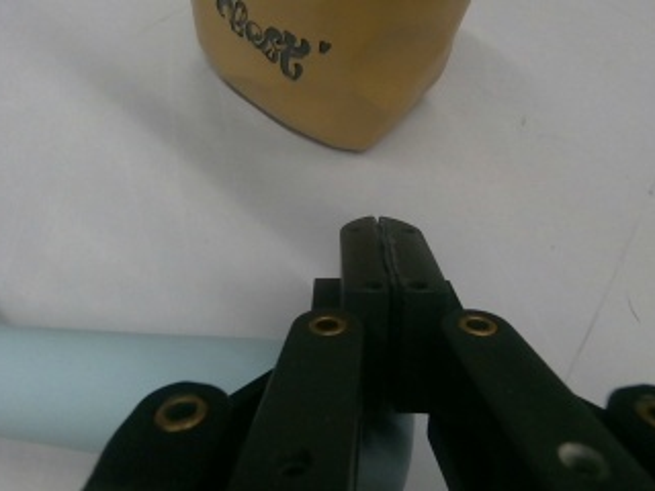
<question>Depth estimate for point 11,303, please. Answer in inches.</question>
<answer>4.4 inches</answer>
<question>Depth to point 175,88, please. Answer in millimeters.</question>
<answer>151 millimeters</answer>
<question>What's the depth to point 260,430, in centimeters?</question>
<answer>5.2 centimeters</answer>
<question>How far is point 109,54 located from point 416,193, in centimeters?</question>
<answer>11.6 centimeters</answer>
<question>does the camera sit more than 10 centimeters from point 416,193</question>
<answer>yes</answer>
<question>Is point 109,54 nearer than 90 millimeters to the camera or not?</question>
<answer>no</answer>
